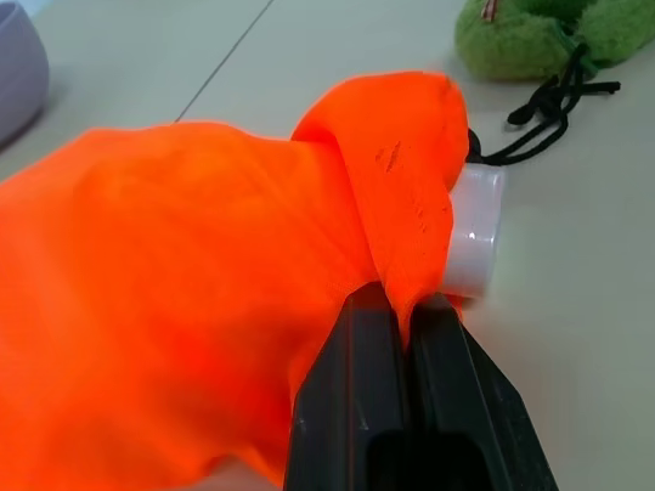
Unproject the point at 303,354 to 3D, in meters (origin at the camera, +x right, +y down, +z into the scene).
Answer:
(-0.005, 0.023, 0.099)

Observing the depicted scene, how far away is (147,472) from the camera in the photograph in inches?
4.26

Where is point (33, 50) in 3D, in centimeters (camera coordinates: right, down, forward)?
(-19.2, -12.7, 32.1)

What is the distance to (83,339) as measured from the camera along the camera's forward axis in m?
0.109

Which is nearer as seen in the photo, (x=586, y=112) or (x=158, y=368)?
(x=158, y=368)

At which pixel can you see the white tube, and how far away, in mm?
(472,229), 108 mm

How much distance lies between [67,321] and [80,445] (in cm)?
2.8

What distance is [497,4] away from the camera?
18.4 centimetres

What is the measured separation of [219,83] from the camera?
27.5 cm

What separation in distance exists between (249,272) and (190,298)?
0.047 ft

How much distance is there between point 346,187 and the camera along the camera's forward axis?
0.109 meters

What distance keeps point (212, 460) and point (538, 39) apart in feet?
0.571

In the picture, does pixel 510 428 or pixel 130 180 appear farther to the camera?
pixel 130 180

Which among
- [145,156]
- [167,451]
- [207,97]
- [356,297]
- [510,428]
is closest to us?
[510,428]

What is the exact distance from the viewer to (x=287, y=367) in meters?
0.100

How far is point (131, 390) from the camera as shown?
0.340ft

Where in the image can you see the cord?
(551,101)

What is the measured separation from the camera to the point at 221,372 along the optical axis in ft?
0.334
